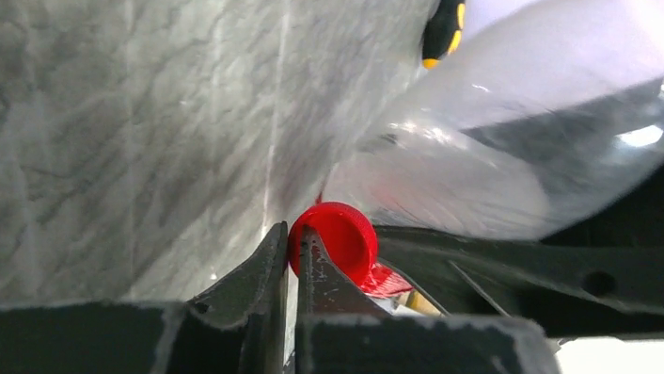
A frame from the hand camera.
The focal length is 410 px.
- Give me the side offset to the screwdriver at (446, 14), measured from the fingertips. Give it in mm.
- 119 millimeters right.
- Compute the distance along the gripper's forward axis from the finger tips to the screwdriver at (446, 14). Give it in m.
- 0.259 meters.
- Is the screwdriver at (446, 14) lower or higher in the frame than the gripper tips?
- Higher.
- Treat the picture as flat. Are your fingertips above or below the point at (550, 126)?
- Below.
